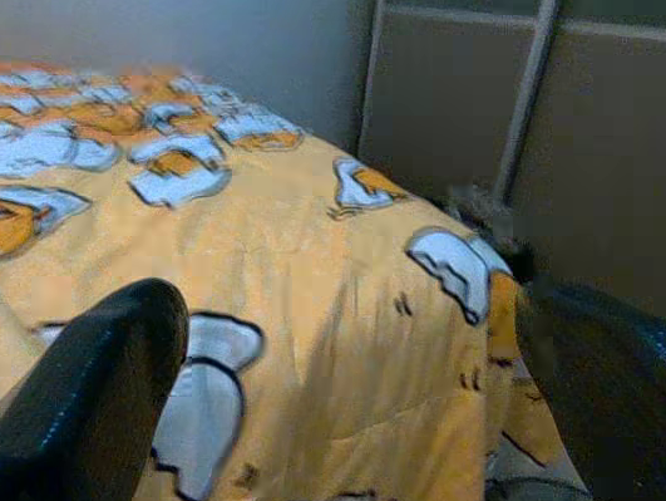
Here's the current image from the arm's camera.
Would you say point (374, 381) sits under 11 inches away from the camera? Yes or no? -> no
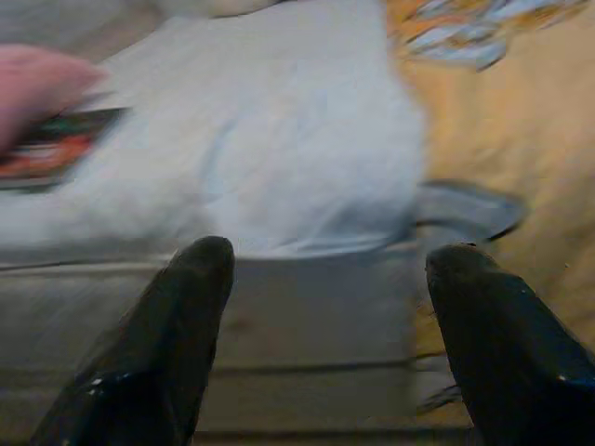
Would you say point (20, 196) sits under 10 inches away from the camera? Yes or no? -> no
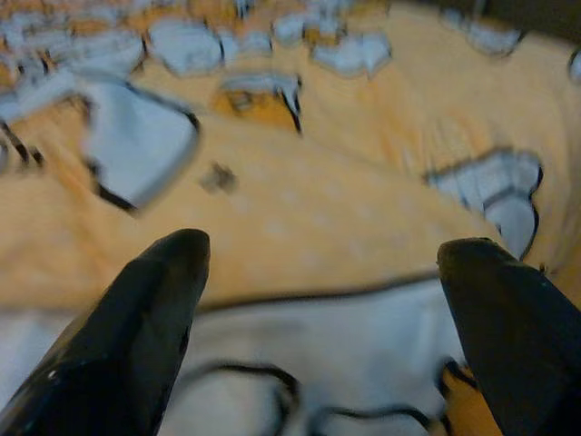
Would you say point (450, 162) sits under 34 inches away from the camera? Yes or no? -> yes
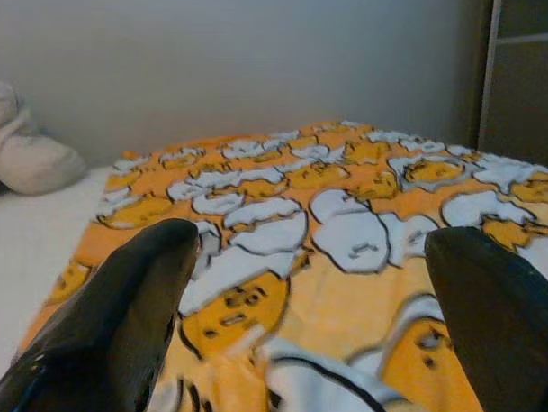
Would you say point (342, 257) sits under 8.9 inches away from the camera? Yes or no? -> no
